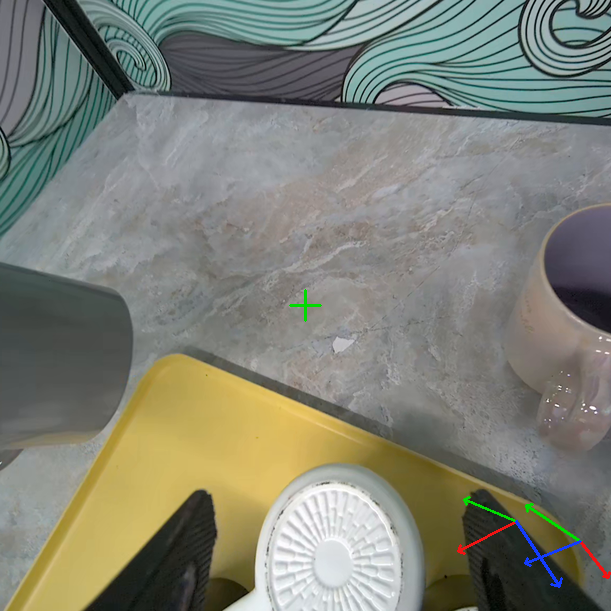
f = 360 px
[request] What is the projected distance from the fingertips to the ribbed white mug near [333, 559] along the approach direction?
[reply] around 4.9 centimeters
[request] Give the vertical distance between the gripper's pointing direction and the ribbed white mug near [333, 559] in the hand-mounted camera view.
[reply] down: 10.7 centimeters
